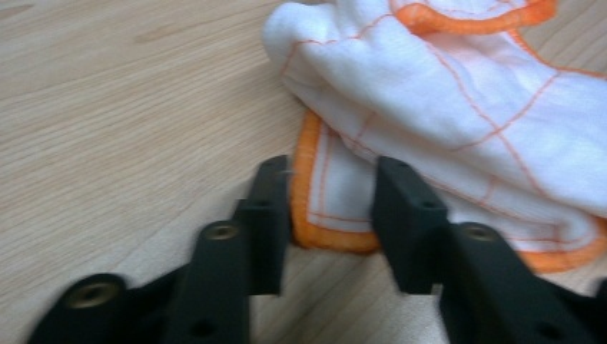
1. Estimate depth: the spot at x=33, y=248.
4.0 inches.
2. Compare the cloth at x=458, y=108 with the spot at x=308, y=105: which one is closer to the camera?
The cloth at x=458, y=108.
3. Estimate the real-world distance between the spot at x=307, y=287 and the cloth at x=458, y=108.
2.8 inches.
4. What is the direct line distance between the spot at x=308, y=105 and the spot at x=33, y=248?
4.2 inches.
